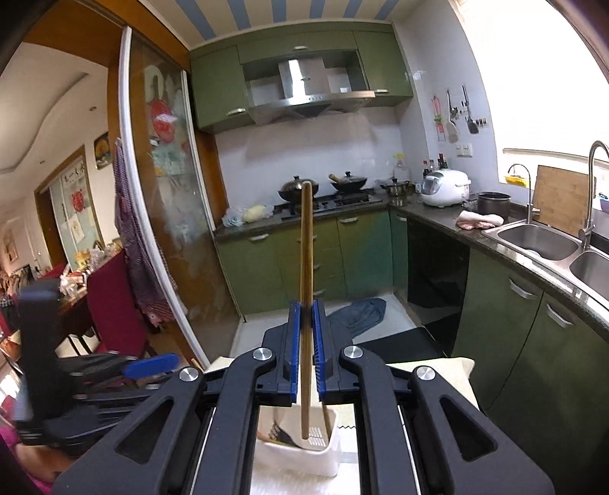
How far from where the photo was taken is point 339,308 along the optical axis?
1.84 metres

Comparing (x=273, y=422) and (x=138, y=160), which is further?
(x=138, y=160)

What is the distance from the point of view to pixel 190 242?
1283mm

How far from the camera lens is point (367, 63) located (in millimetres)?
1354

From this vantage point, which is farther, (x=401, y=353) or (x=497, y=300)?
(x=401, y=353)

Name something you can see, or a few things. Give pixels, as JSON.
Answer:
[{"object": "long wooden chopstick", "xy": [306, 236]}, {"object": "sink", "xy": [541, 240]}, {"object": "basket", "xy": [327, 457]}]

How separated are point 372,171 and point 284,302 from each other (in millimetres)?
1407

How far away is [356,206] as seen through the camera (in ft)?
5.32

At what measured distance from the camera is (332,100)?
1425 mm

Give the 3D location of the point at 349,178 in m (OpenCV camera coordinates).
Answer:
(0.362, -0.562, 1.730)

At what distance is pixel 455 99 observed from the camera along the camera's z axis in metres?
1.10

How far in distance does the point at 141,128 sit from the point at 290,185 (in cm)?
114.2

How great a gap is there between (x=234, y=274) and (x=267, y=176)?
2.993ft

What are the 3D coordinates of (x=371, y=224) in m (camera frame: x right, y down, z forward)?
(0.494, -0.197, 1.626)

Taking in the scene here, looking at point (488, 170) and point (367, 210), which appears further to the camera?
point (367, 210)

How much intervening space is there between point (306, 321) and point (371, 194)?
1881 mm

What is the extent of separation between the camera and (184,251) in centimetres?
118.1

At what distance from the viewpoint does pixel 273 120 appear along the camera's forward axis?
1.75 m
